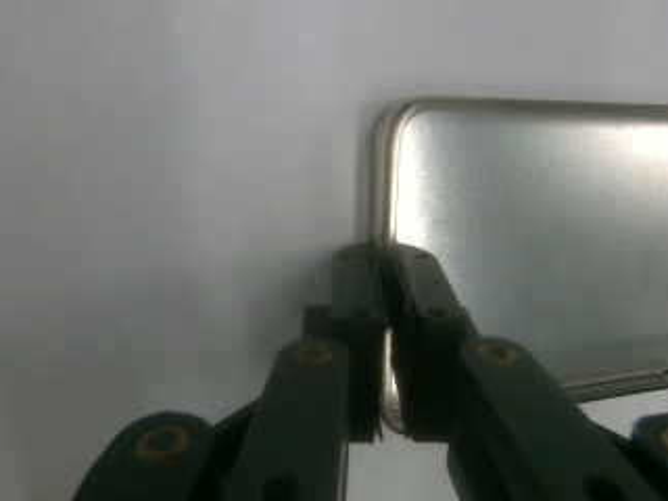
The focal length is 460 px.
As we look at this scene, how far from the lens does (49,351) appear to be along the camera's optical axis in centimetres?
9.5

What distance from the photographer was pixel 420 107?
10.0 centimetres

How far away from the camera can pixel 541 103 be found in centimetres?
10.9

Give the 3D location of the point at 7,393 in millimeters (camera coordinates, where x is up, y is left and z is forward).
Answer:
(-30, 68, 94)

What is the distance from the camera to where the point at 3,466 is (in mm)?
98

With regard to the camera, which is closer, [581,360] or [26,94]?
[26,94]

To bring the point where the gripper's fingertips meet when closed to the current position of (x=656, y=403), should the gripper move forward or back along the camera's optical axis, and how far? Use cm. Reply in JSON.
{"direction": "forward", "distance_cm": 2.1}

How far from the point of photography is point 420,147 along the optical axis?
93 millimetres

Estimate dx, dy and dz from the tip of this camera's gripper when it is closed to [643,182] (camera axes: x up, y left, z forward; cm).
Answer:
(2.5, -7.4, 1.0)

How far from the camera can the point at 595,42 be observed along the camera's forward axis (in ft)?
0.368

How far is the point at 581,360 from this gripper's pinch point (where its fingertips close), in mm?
58

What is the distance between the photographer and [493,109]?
4.18 inches

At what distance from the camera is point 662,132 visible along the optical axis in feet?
0.391

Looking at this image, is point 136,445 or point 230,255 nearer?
point 136,445

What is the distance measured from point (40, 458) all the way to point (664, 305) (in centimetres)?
16.3

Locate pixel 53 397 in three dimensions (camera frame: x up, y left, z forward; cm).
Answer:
(-3.2, 6.0, 9.7)

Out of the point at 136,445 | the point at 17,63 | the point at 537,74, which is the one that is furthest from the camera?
the point at 537,74

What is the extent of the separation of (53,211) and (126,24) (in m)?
0.038

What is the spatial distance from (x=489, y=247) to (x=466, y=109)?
0.107 ft

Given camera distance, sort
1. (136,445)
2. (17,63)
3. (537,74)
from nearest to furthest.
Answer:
1. (136,445)
2. (17,63)
3. (537,74)

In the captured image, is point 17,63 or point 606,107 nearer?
point 17,63

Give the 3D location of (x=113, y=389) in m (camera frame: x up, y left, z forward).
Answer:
(-0.031, 0.049, 0.100)

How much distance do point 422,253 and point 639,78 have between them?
8.4 centimetres

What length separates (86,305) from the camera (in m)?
0.095

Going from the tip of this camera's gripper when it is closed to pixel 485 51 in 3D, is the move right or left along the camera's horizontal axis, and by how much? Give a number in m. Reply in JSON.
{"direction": "right", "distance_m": 0.025}

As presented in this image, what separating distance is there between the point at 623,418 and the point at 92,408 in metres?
0.141

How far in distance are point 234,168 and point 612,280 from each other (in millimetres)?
95
